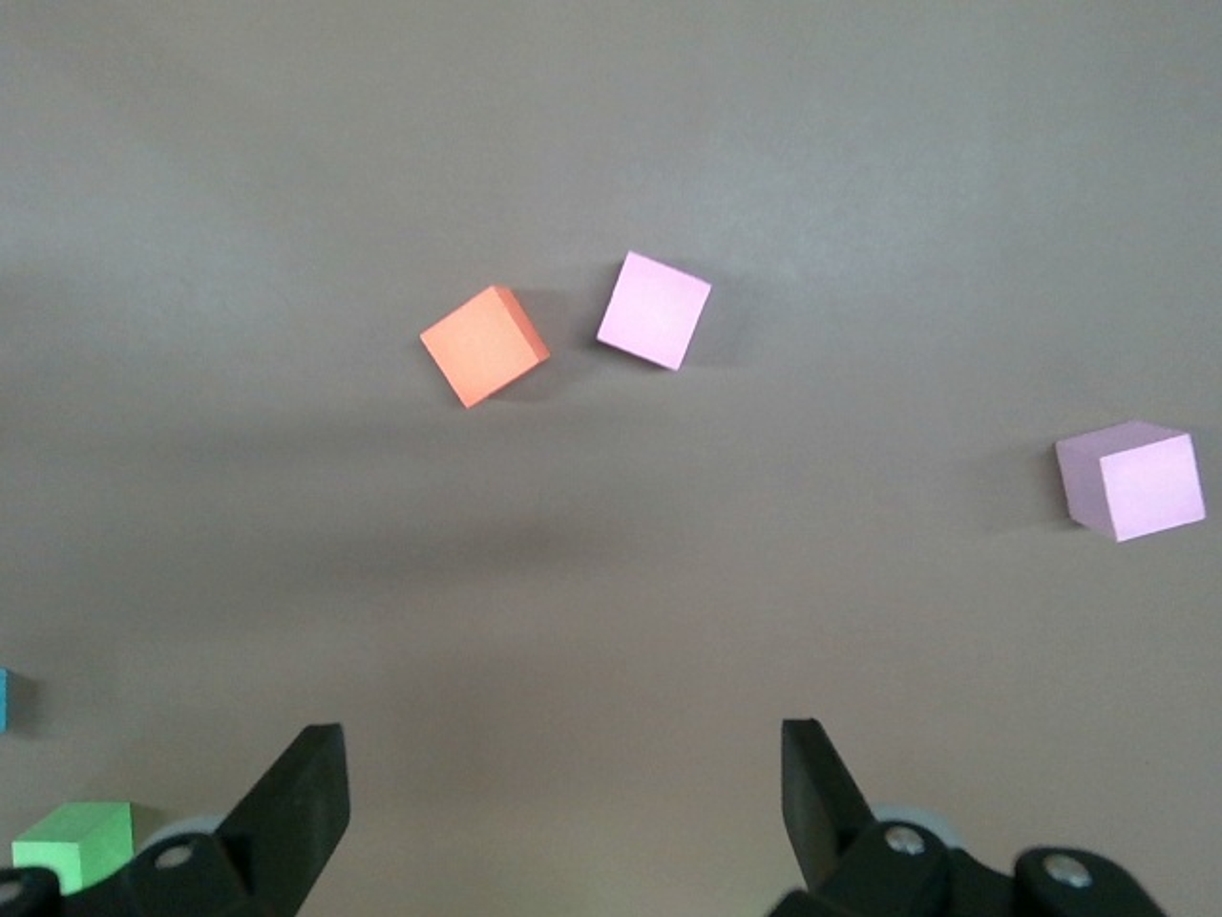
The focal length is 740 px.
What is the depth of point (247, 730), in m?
0.636
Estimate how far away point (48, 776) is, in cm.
65.5
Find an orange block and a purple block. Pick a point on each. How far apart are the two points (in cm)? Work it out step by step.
Orange block: pixel (485, 342), depth ≈ 50.1 cm
Purple block: pixel (1131, 472), depth ≈ 49.2 cm
Gap in the image plane ≈ 44.4 cm
Depth gap = 50.1 - 49.2 = 0.9 cm
Total distance = √(gap in the image plane² + depth gap²) = √(44.4² + 0.9²) = 44.4 cm
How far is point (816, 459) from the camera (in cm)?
56.2
